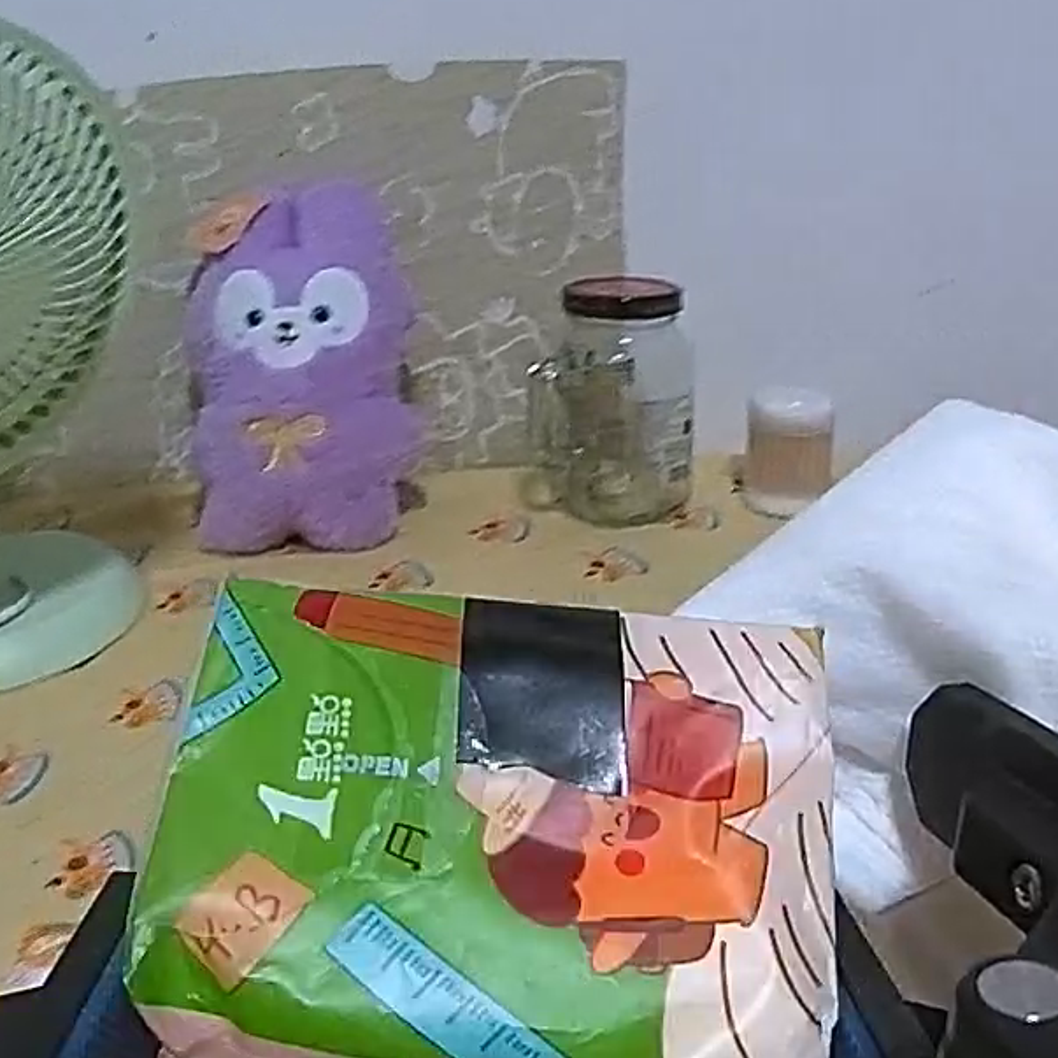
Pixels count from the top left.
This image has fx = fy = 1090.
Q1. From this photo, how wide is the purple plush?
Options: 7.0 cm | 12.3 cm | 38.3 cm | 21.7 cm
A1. 12.3 cm

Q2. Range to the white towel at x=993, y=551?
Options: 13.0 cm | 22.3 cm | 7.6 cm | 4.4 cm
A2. 13.0 cm

